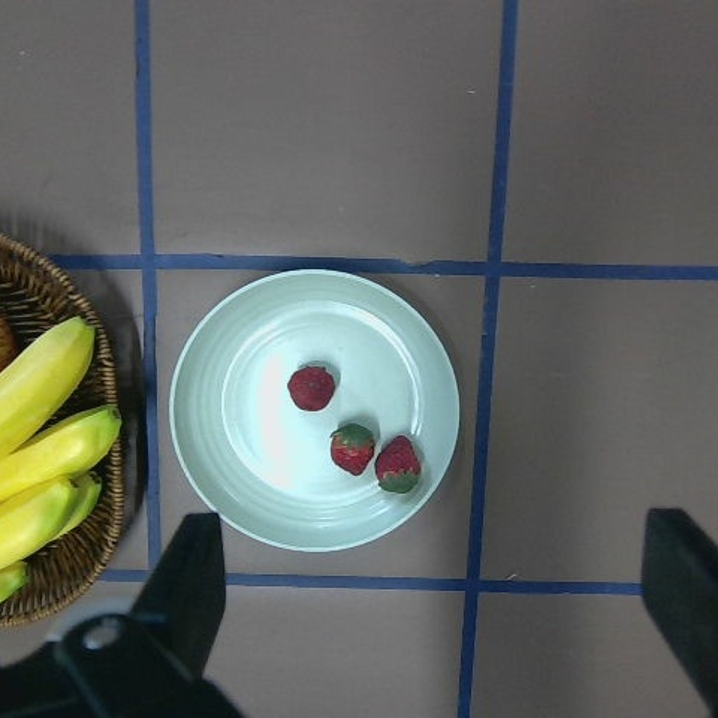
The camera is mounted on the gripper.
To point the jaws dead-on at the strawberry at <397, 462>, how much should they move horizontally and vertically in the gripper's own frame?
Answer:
0.8 cm left; 9.7 cm down
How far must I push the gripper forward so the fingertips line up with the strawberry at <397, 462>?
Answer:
30.1 cm
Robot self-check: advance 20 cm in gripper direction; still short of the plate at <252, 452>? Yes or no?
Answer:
yes
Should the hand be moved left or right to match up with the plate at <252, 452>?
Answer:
left
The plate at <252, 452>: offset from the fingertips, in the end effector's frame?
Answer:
11.1 cm left; 9.8 cm down; 32.2 cm forward
